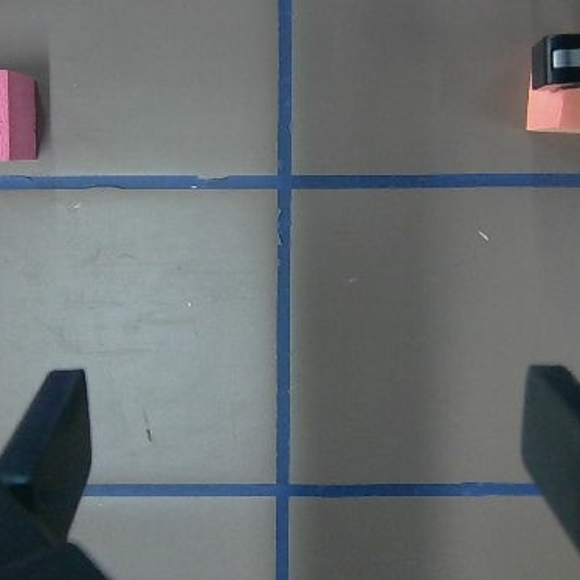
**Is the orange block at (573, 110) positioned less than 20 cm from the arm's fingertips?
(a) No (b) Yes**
a

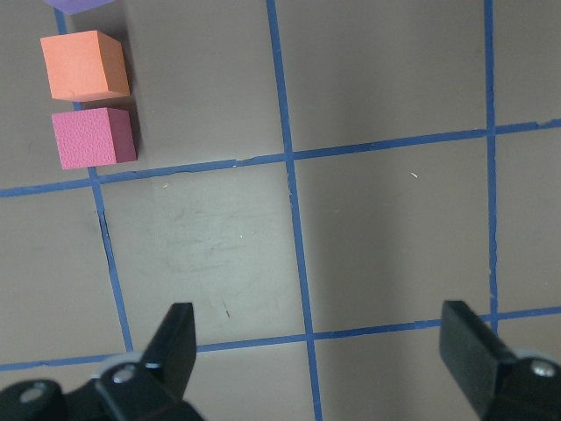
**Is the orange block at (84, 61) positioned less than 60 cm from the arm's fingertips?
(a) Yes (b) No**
a

